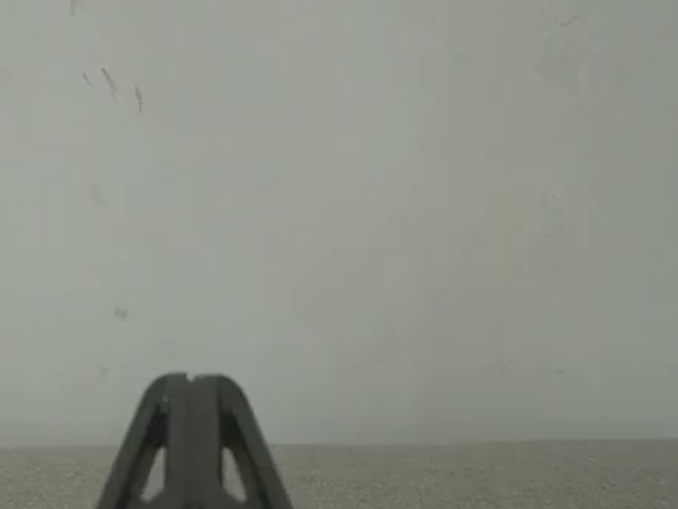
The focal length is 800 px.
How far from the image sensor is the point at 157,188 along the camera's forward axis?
0.530 metres

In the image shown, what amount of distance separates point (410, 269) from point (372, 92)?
0.416 ft

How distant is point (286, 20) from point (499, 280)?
0.761 ft

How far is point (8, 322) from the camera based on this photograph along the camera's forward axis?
22.02 inches

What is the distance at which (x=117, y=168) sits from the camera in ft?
1.709

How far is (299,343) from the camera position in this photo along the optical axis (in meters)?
0.587

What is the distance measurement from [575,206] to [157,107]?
0.936 ft

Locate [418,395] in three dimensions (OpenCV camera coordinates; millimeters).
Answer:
(57, 106, 610)

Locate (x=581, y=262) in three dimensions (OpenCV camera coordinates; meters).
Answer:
(0.163, 0.007, 0.585)

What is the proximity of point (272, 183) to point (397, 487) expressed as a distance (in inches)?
8.51

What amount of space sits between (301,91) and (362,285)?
0.144 m

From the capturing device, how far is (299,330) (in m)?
0.582

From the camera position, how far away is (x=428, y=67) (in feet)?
1.710

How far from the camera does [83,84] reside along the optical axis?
497 millimetres

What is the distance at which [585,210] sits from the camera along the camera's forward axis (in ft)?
1.874

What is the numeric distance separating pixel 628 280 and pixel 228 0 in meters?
0.333

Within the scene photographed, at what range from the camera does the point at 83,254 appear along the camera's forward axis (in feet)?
1.786

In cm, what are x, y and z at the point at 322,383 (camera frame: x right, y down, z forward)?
(-1.4, 9.7, 60.0)
